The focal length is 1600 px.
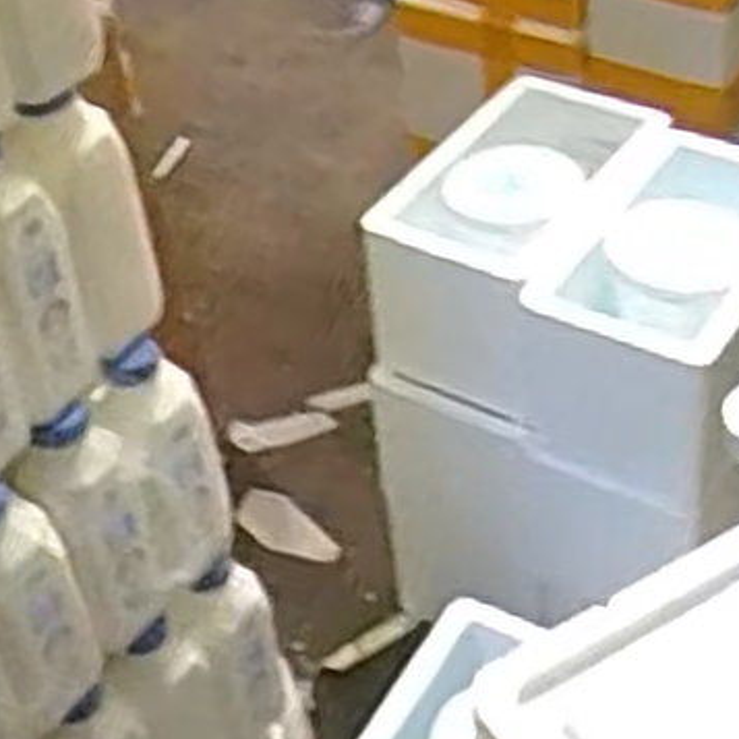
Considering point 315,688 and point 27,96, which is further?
point 315,688

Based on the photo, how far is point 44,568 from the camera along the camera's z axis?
1014 mm

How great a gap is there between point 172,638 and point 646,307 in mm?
440

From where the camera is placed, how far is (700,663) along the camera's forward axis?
47.2 cm

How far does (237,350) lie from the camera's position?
1920mm

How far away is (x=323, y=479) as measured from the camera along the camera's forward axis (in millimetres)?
1827

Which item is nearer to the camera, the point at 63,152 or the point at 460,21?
the point at 63,152

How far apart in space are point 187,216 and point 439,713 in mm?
1068

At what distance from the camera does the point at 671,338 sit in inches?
46.69

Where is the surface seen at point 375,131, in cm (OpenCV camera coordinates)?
(0.8, -31.6, 210.2)

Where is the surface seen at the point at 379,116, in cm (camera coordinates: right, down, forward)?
(1.4, -33.7, 211.3)

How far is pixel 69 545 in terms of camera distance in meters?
1.041

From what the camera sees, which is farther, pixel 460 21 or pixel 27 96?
pixel 460 21

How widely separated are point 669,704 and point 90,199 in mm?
640

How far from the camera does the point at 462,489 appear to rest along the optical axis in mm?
1463

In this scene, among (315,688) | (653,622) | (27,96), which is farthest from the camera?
(315,688)

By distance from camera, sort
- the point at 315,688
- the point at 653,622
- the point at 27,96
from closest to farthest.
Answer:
the point at 653,622 < the point at 27,96 < the point at 315,688

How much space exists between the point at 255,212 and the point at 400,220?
2.876ft

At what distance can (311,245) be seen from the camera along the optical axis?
2.047m

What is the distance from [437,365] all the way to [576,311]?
0.599 feet

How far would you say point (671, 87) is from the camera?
160.4 cm

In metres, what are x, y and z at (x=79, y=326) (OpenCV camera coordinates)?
(-0.188, -0.028, 1.032)

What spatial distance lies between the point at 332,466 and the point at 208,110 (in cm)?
74.4
